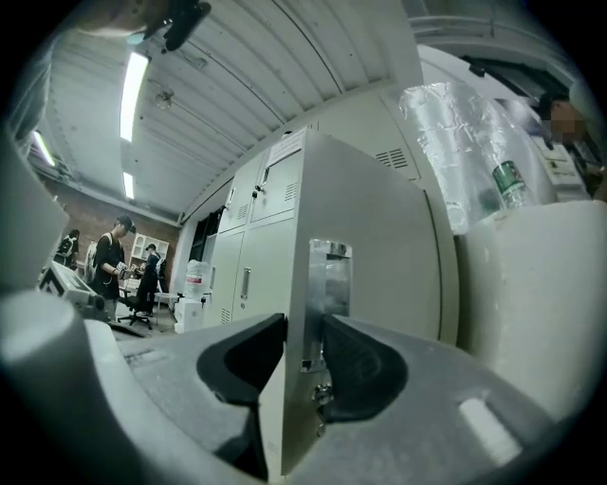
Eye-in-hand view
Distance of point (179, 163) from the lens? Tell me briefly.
187.8 centimeters from the camera.
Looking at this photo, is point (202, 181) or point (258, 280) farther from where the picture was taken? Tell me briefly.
That's point (202, 181).
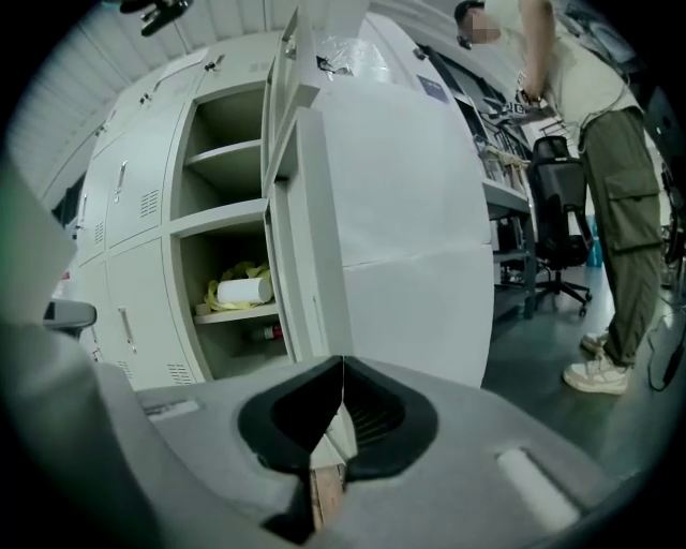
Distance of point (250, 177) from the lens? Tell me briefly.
49.2 centimeters from the camera.
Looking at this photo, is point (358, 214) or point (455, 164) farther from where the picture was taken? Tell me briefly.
That's point (455, 164).
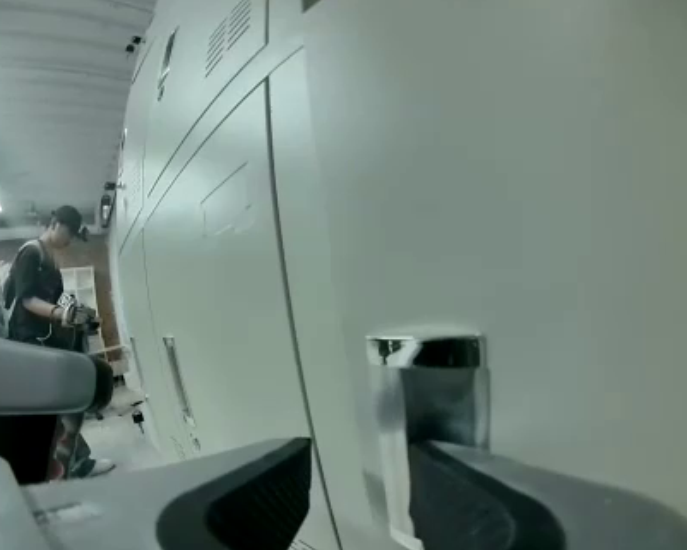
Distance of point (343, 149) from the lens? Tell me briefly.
10.2 centimeters from the camera.
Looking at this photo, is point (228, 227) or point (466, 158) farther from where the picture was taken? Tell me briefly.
That's point (228, 227).
